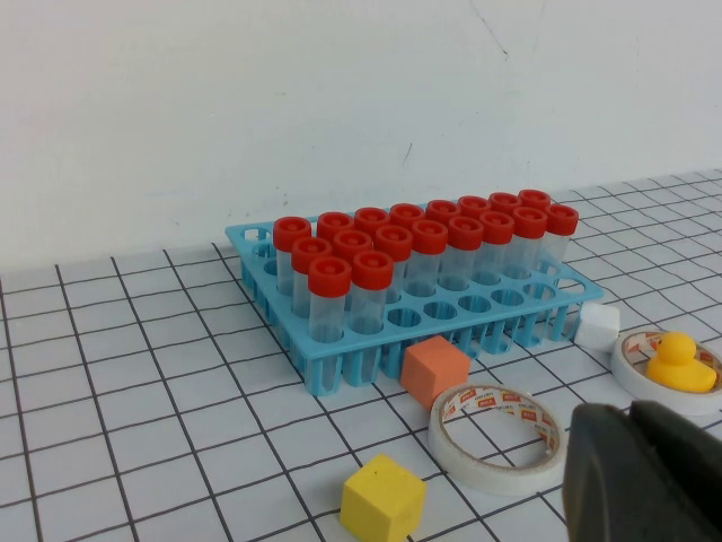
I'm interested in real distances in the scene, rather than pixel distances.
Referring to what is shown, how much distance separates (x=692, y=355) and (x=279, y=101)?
421mm

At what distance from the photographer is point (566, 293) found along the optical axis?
0.580 meters

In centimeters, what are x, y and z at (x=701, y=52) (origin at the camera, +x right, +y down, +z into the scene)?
(44.1, -29.5, 90.2)

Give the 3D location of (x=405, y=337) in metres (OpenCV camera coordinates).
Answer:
(0.031, 0.042, 0.496)

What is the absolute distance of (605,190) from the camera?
921mm

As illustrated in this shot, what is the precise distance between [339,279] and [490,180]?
440 mm

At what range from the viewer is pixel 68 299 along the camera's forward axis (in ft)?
1.906

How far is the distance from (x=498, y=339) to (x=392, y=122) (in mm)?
282

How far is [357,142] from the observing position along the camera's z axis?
28.32 inches

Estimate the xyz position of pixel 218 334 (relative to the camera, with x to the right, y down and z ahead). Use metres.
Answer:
(-0.117, 0.045, 0.557)

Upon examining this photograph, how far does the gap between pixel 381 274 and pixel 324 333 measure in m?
0.059

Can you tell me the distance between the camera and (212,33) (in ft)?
1.956

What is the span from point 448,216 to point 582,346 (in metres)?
0.167

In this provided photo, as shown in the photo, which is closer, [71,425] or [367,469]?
[367,469]

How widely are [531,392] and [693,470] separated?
1.475 ft

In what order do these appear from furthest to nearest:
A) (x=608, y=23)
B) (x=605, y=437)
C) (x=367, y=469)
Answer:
(x=608, y=23), (x=367, y=469), (x=605, y=437)

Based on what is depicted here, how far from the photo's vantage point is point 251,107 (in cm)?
64.5

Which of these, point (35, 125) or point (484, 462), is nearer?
point (484, 462)

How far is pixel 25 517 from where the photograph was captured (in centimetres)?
39.1

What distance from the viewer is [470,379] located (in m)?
0.536

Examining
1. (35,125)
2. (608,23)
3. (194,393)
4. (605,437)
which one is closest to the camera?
(605,437)

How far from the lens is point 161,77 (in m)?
0.594

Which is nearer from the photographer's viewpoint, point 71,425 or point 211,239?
point 71,425
